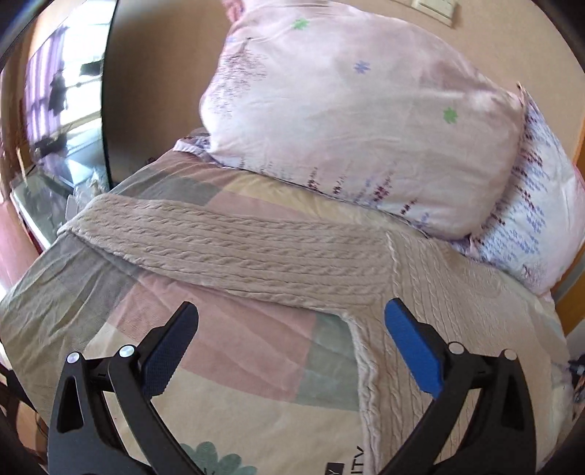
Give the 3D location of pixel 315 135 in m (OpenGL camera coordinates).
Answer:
(0.032, 0.132, -0.267)

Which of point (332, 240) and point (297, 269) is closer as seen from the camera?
point (297, 269)

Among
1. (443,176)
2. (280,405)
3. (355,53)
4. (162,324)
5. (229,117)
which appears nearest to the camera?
(280,405)

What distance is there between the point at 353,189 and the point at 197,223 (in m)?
0.215

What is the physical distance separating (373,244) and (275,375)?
7.56 inches

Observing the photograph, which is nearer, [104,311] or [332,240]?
[104,311]

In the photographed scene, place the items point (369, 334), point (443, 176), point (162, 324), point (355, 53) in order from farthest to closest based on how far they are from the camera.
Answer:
point (443, 176), point (355, 53), point (369, 334), point (162, 324)

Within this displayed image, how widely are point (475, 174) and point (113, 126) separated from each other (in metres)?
0.868

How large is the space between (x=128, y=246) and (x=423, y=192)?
376 millimetres

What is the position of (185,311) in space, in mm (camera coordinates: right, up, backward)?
(-48, -33, -91)

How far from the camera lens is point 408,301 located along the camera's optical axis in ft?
0.692

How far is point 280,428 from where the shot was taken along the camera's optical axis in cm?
10.9

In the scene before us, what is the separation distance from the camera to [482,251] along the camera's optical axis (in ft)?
1.111

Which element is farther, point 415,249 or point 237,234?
point 415,249

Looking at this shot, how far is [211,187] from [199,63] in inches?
14.70

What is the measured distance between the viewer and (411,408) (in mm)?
122

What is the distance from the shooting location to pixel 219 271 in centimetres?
18.9

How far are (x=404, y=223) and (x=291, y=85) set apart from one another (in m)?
0.269

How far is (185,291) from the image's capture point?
173mm

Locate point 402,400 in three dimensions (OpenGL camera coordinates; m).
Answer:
(0.088, -0.128, -0.128)

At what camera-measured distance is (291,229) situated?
0.257m

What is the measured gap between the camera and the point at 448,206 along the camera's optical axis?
0.286 metres

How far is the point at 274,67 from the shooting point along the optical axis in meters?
0.243
